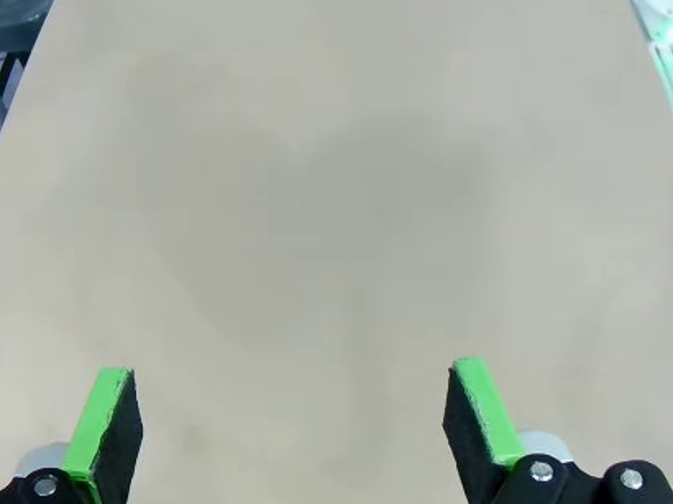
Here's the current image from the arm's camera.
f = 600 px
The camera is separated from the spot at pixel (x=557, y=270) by 41 centimetres.
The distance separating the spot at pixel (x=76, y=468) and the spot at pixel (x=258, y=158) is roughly 36 centimetres.
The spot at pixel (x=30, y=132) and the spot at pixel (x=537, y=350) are 43 centimetres apart.
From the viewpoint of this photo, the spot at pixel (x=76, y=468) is 10 centimetres away.
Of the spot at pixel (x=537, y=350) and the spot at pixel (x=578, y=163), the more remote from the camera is the spot at pixel (x=578, y=163).
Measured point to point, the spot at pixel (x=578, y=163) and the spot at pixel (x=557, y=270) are 10 centimetres apart.
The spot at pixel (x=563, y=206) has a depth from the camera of 44 centimetres.
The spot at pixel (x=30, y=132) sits 44 centimetres from the camera.
